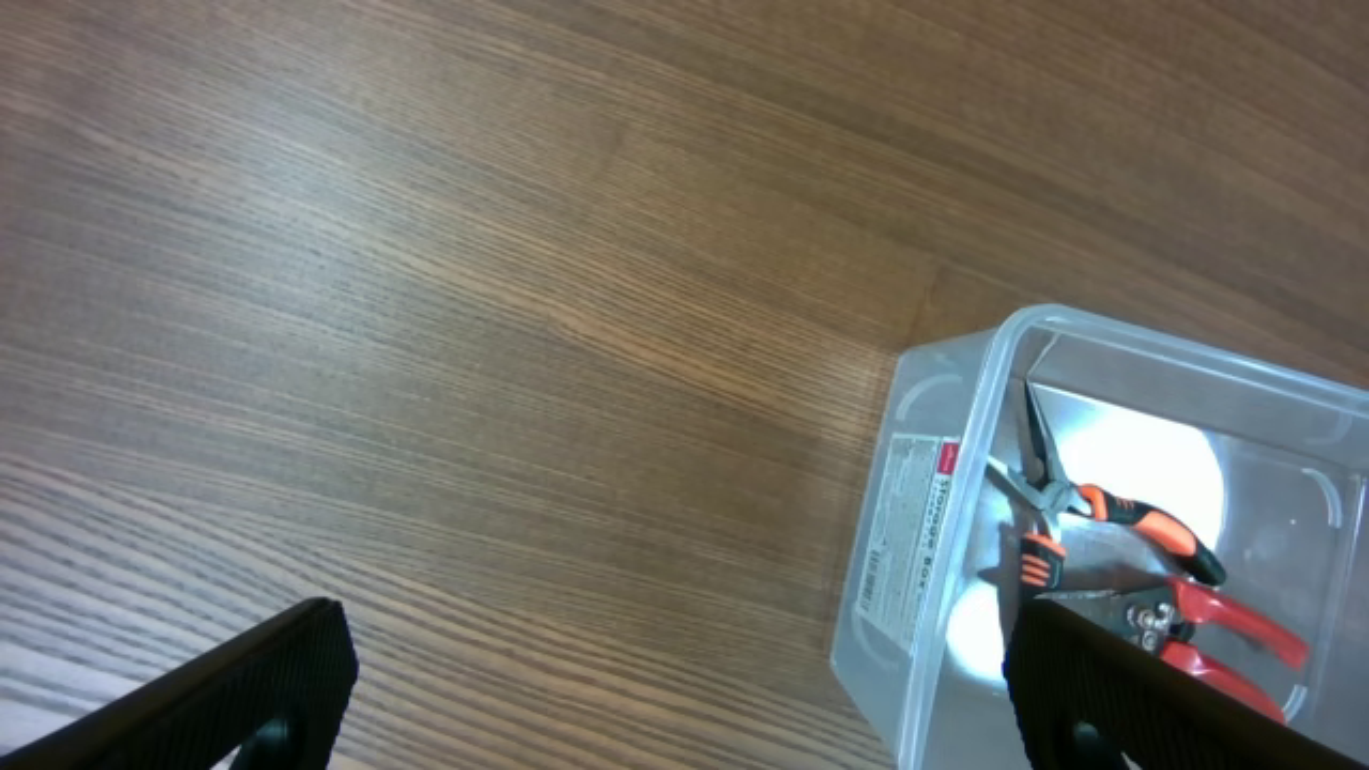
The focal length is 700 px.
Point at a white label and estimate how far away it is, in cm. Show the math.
Pixel: (920, 463)
Endpoints: (883, 633), (926, 436)
Size in the image = √((926 − 883)² + (633 − 436)²) = 202 px
Actual size ≈ 8.0 cm
Depth = focal length × actual size ÷ size in the image = 700 × 8.0 ÷ 202 = 27.7 cm
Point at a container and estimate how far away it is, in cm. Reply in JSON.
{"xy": [1213, 435], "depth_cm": 36.6}
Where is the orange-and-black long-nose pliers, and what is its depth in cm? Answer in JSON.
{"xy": [1053, 493], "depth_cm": 33.4}
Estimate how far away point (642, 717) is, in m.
0.32
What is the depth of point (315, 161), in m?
0.29
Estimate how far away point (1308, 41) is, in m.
0.38
